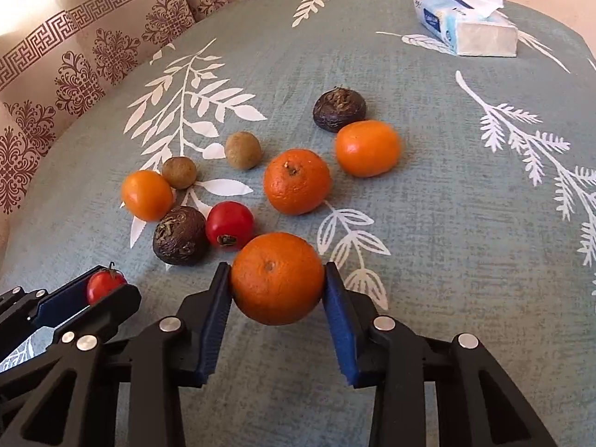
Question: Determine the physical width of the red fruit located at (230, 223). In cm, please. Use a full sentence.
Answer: The red fruit located at (230, 223) is approximately 2.7 centimeters in width.

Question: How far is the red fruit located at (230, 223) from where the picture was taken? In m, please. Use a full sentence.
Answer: The camera is separated from the red fruit located at (230, 223) by 0.155 meters.

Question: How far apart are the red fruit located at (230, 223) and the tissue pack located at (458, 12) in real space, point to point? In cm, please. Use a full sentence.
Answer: The vector from the red fruit located at (230, 223) to the tissue pack located at (458, 12) has a length of 31.1 centimeters.

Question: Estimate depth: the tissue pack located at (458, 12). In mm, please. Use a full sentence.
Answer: Measured from the camera, the tissue pack located at (458, 12) is 206 millimeters away.

